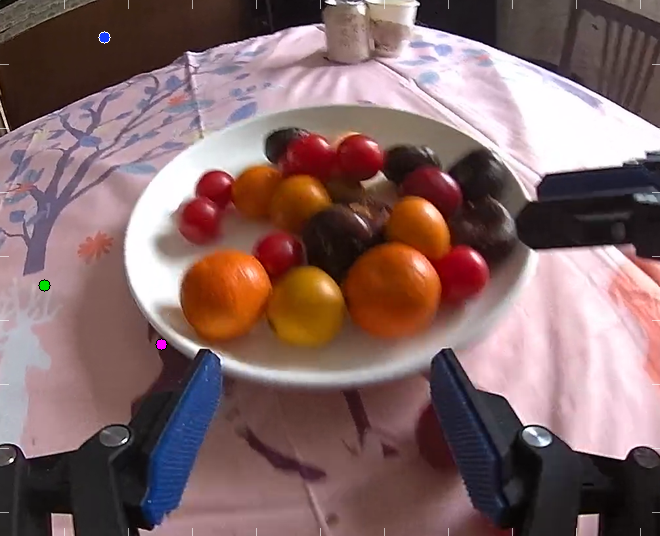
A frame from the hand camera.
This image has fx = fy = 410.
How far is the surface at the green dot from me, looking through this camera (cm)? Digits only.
25.1
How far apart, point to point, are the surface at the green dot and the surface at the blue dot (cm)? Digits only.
103.7
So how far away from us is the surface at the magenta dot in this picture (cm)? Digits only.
21.6
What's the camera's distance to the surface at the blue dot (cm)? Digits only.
89.8
